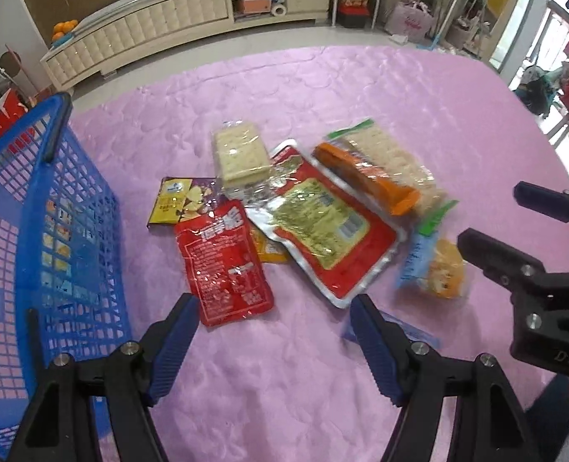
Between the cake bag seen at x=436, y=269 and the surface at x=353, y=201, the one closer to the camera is the cake bag seen at x=436, y=269.
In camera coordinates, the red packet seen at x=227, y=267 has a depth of 6.9 inches.
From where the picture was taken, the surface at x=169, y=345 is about 3.0 inches away.
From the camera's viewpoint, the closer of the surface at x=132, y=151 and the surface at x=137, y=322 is the surface at x=137, y=322.
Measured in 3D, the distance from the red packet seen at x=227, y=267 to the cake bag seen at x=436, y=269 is 6.0 inches.
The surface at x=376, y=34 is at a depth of 45.8 inches.
